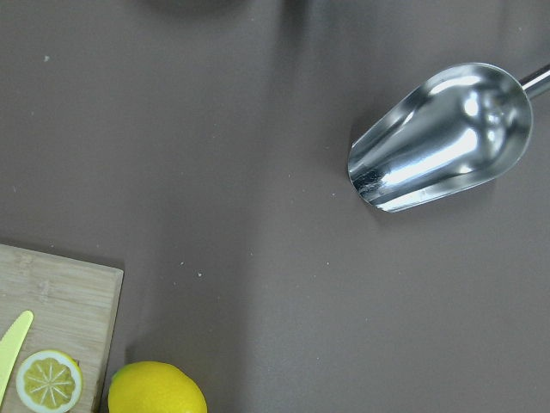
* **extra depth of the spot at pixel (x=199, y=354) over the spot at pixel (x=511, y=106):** 5.4 centimeters
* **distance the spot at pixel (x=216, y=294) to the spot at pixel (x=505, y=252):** 26.6 centimeters
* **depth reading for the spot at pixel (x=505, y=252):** 36.0 centimeters
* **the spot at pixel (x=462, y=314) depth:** 36.1 centimeters
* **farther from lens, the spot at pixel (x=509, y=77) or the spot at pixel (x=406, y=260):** the spot at pixel (x=406, y=260)
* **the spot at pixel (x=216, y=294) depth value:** 36.8 centimeters
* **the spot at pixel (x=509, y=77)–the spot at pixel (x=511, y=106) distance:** 2.2 centimeters
